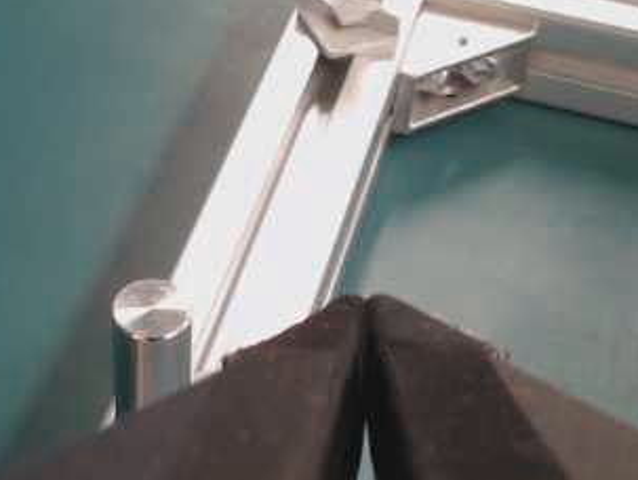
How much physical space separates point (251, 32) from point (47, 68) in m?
0.057

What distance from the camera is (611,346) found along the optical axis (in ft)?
0.991

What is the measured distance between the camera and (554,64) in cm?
35.8

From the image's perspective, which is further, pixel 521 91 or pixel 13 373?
pixel 521 91

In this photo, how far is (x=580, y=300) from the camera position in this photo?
31.1 cm

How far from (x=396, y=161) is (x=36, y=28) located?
0.350 feet

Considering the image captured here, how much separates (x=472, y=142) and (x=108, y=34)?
0.339 feet

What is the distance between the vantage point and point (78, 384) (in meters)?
0.283

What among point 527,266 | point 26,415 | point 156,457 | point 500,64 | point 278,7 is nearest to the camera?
point 156,457

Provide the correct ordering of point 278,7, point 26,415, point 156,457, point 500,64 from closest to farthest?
point 156,457
point 26,415
point 500,64
point 278,7

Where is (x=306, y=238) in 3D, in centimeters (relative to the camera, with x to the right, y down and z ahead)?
(-0.3, 0.0, 28.8)

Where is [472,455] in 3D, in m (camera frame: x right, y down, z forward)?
(0.010, 0.014, 0.088)

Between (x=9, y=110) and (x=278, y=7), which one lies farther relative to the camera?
(x=278, y=7)

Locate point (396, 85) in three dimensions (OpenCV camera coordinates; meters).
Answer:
(0.019, -0.038, 0.333)

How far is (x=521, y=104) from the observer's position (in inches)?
14.19

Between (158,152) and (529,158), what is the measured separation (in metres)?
0.094

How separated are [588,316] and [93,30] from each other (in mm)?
156

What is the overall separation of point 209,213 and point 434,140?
0.273 ft

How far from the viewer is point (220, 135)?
34.2 centimetres

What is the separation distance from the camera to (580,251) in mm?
322

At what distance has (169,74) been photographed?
0.357m

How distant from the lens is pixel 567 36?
35.5cm
